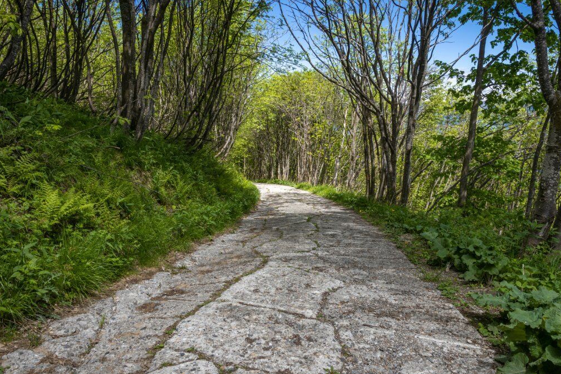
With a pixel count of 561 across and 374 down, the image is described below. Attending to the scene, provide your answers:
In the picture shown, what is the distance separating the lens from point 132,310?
2.46m

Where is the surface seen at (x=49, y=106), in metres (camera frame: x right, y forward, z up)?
(-3.64, 4.88, 1.27)

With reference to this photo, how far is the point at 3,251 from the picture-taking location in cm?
231

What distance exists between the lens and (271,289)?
2839 millimetres

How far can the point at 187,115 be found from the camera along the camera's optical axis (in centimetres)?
751

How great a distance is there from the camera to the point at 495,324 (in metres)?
2.25

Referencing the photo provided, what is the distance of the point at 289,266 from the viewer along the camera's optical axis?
3.50 m

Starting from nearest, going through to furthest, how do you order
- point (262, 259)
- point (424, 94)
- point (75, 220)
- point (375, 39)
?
point (75, 220) → point (262, 259) → point (375, 39) → point (424, 94)

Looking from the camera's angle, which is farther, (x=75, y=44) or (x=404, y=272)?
(x=75, y=44)

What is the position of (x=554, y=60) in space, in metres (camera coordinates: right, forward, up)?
(7.63, 8.38, 3.51)

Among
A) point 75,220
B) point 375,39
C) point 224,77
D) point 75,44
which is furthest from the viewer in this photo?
point 224,77

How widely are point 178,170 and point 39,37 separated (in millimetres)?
7666

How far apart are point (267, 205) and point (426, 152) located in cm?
555

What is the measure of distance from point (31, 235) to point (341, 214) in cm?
667

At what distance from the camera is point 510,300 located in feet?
7.29

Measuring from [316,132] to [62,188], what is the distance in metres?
21.4

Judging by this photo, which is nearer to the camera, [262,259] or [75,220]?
[75,220]

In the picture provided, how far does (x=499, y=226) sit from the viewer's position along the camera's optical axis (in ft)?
16.0

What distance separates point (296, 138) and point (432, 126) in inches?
405

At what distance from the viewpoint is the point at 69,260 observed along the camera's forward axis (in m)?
2.55

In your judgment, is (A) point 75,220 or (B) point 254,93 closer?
(A) point 75,220

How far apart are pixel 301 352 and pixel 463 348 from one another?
1073mm

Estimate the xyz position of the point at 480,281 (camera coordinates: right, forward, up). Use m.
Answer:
(2.05, 3.10, -0.97)
